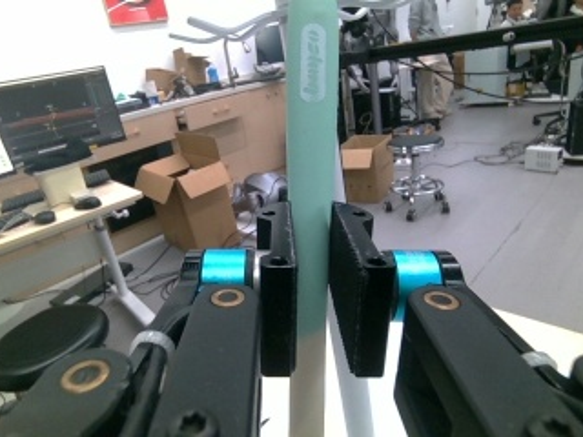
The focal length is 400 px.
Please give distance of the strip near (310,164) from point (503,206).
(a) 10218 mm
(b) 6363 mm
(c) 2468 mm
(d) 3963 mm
c
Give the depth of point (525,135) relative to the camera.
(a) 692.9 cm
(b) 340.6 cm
b
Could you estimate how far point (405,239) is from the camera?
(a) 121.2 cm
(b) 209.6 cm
b
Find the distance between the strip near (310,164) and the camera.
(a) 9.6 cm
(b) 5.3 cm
a
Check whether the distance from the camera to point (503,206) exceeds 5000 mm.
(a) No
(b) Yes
a
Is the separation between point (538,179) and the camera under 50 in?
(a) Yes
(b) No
b
